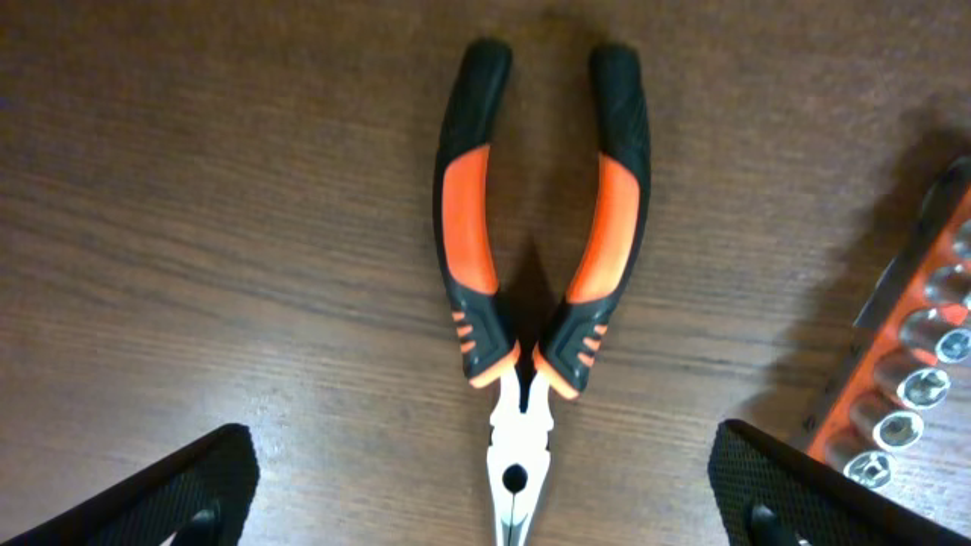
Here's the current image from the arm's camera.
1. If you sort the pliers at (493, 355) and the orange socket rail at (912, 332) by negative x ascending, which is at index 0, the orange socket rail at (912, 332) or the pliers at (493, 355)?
the orange socket rail
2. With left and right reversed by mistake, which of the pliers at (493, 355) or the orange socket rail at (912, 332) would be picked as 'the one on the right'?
the pliers
